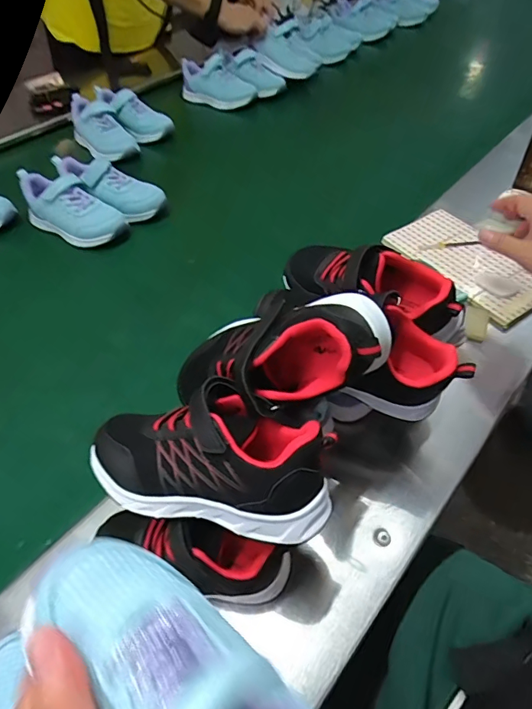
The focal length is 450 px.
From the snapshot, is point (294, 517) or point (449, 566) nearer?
point (294, 517)

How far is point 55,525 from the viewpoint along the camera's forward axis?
0.426 meters

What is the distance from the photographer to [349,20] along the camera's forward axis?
1198mm

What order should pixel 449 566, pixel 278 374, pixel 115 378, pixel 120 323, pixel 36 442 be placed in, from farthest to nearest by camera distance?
pixel 120 323 > pixel 115 378 > pixel 36 442 > pixel 449 566 > pixel 278 374

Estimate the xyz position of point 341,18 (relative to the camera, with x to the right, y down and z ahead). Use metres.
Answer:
(0.200, -0.894, 1.194)

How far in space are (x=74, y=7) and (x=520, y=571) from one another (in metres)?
1.674

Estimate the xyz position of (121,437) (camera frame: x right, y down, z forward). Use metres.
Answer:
(-0.108, 0.062, 0.334)

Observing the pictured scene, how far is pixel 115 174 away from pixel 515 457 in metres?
1.109

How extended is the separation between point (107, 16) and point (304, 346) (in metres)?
1.160

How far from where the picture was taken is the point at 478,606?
39.2 centimetres

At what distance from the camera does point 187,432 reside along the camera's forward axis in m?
0.312

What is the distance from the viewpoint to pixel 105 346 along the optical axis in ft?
1.904

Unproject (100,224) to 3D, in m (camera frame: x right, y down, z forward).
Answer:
(-0.246, -0.194, 0.670)

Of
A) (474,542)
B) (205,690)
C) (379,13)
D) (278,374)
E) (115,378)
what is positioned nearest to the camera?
(205,690)

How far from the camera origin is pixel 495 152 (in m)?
0.870

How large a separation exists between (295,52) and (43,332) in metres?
0.896

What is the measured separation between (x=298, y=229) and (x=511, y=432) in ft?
3.036

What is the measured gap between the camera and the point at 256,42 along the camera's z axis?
41.08 inches

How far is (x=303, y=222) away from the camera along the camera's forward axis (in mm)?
1587

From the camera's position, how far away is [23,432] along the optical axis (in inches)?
19.35

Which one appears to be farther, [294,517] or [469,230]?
[469,230]

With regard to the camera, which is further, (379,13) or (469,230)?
(379,13)

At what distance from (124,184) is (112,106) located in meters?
0.287
